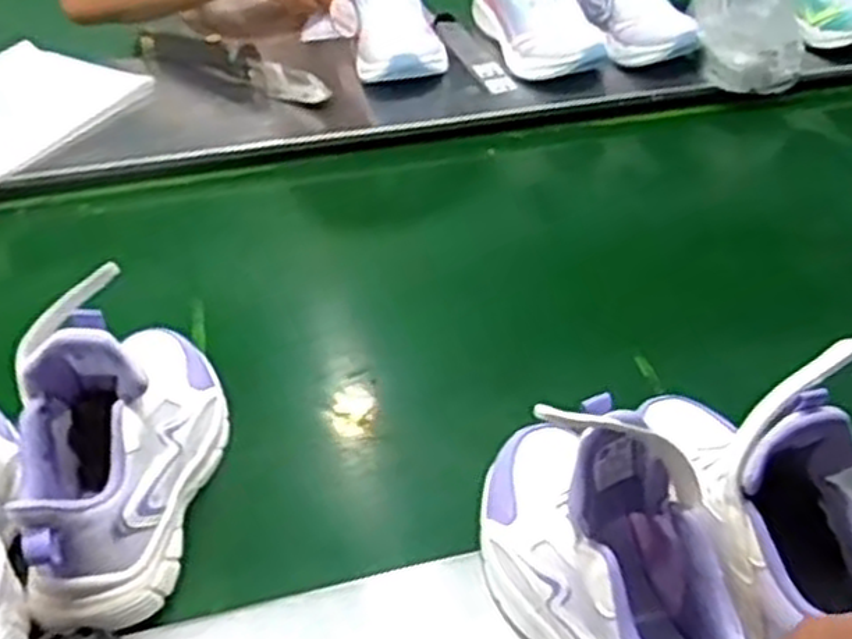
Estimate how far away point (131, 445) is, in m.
0.575
